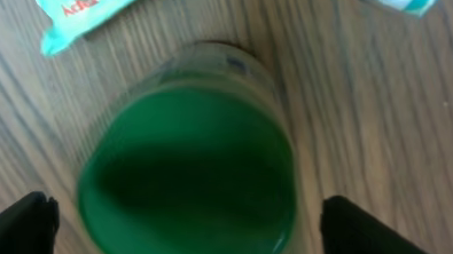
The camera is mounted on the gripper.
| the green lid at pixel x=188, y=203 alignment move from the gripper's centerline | Left 0.2 cm; up 0.4 cm |
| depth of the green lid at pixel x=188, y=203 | 9.2 cm |
